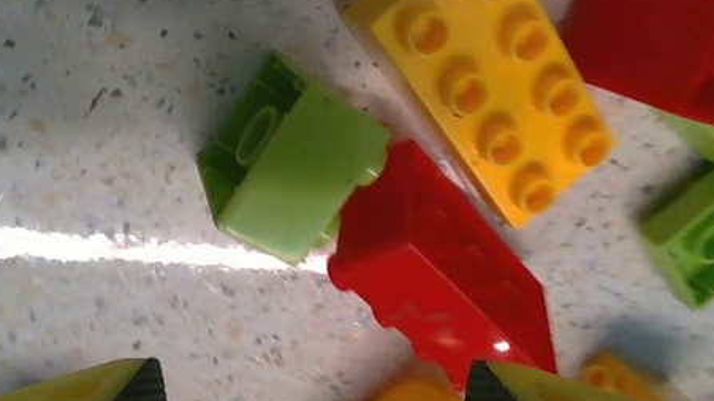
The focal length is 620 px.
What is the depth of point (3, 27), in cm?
11.9
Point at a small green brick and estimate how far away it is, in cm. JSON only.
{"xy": [295, 149], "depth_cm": 11.0}
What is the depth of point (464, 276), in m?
0.133
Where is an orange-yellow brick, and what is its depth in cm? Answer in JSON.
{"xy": [463, 27], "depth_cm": 12.2}
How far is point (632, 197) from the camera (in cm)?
17.6
